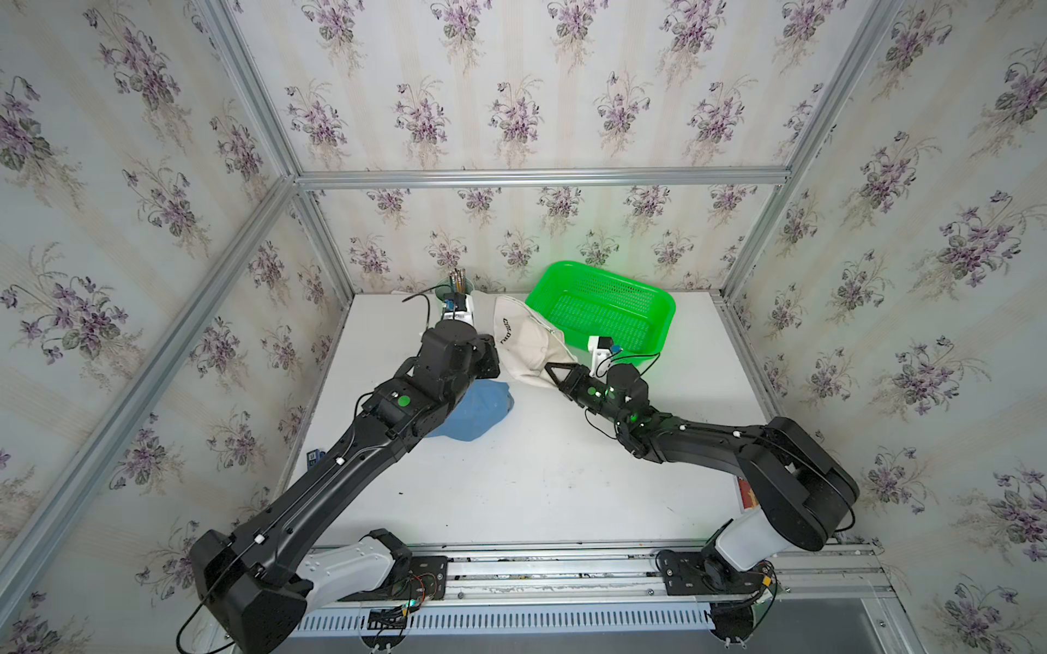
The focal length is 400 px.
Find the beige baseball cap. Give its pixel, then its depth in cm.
(526, 343), 86.0 cm
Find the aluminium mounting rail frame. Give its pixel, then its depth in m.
(621, 588), 0.737 m
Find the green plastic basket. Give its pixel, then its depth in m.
(636, 320), 1.159 m
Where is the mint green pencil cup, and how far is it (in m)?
(450, 300), 0.604 m
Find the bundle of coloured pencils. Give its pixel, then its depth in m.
(457, 277), 1.022 m
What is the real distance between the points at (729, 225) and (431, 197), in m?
0.814
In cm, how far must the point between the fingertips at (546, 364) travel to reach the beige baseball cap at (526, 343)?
6.4
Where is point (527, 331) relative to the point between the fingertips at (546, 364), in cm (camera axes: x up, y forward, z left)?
7.1, 2.6, 4.0
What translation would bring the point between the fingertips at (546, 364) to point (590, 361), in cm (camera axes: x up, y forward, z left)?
1.1, -5.6, -8.4
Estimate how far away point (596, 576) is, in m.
0.759
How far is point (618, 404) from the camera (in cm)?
68.4
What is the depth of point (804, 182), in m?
0.968
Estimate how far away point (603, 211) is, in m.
1.074
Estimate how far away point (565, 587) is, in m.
0.736
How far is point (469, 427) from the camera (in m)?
0.886
